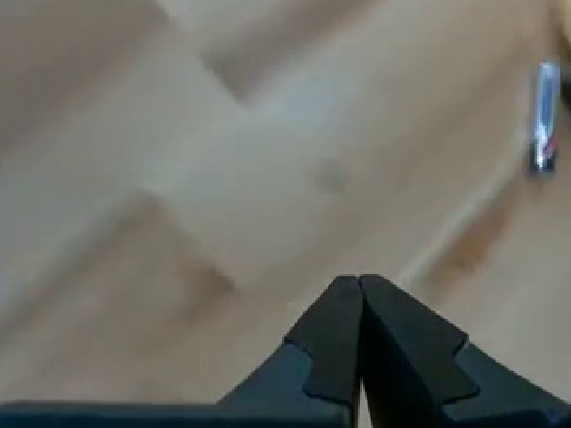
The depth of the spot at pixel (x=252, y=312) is 17.4 centimetres.
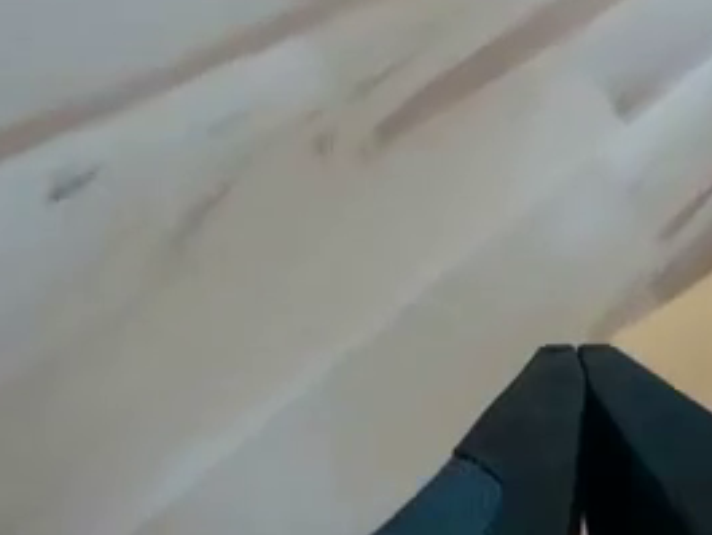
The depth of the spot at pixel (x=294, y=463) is 23.2 centimetres.
